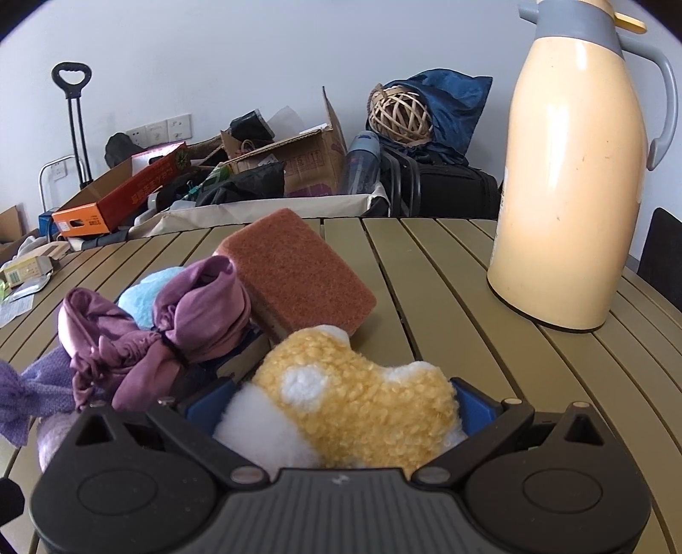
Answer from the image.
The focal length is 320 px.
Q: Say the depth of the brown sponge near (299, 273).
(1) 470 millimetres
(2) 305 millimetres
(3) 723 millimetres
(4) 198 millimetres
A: 4
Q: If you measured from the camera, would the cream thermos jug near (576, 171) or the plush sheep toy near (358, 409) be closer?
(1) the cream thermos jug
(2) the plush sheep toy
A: 2
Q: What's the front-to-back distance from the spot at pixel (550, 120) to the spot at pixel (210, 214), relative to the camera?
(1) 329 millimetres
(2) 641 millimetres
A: 1
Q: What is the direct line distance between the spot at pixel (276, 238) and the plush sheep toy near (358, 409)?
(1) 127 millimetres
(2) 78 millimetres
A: 1
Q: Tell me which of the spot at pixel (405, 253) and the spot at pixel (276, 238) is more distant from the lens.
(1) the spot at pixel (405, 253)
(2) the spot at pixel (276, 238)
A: 1
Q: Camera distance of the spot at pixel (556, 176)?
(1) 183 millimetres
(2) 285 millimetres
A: 1
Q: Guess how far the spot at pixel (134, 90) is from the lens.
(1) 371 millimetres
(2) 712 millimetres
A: 2
